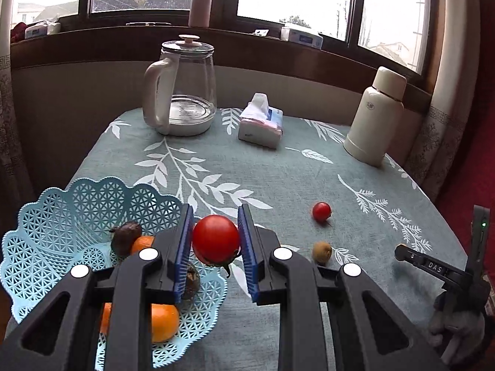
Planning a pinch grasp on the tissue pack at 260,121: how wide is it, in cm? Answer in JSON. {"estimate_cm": 9}
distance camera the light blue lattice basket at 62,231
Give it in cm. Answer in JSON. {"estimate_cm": 21}
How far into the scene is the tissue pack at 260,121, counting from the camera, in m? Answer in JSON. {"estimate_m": 0.47}
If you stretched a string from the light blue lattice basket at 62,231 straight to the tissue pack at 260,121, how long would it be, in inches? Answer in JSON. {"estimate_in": 16}
